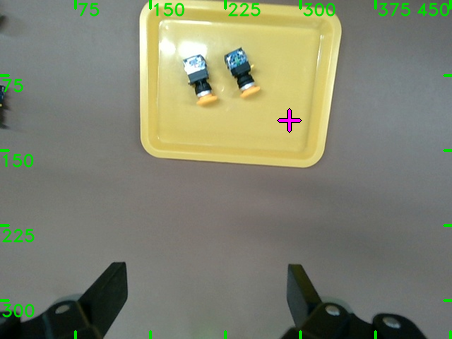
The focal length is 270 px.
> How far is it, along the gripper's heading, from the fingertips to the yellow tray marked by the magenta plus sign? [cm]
35.9cm.
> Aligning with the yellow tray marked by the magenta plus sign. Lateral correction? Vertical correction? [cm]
12.8cm to the right, then 11.2cm up.
